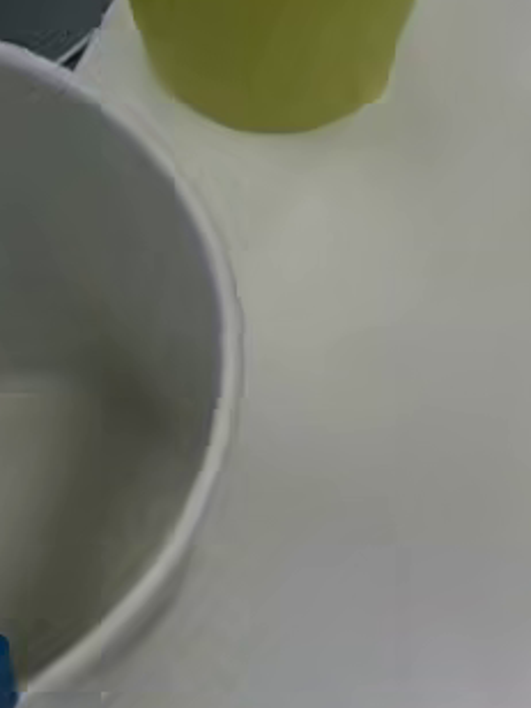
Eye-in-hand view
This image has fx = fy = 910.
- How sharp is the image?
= Soft and blurry
- Between the spot at (x=77, y=320) and the spot at (x=256, y=116), which is nearer the lens?
= spot at (x=77, y=320)
- What's the z-distance of the gray bin at (x=24, y=375) from the camera? I need it in cm.
= 46.4
- What's the camera's distance to the spot at (x=362, y=44)? I need it in cm.
= 49.6
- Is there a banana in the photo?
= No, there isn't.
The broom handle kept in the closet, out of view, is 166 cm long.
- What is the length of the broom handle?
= 166 cm
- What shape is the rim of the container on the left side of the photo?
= The rim is round, with only a curved part of it in view.
